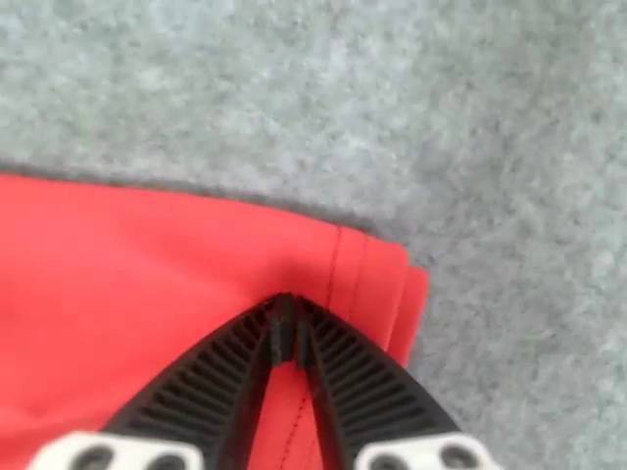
distance from camera to point column 207, row 277?
(1) 23.7cm
(2) 13.1cm
2
Of point column 434, row 419 and point column 371, row 255, which one is farther from the camera?
(1) point column 371, row 255
(2) point column 434, row 419
1
Please report the distance between the lens and point column 424, row 299.
(1) 1.4cm
(2) 13.8cm
(3) 6.5cm
(4) 3.0cm
2
Which object lies further away from the lens, point column 522, row 297 or point column 263, row 356?
(1) point column 263, row 356
(2) point column 522, row 297
2
What depth would a depth sensor at the camera report for point column 305, row 308?
(1) 12.6cm
(2) 6.4cm
(3) 3.3cm
1
What is the true 3D distance from point column 263, row 356 to point column 522, row 297?
(1) 4.7cm
(2) 2.5cm
(3) 16.6cm
(4) 8.8cm
4
In three-dimensional space, how far apart are point column 434, row 419 and point column 207, row 277?
(1) 7.5cm
(2) 4.1cm
1
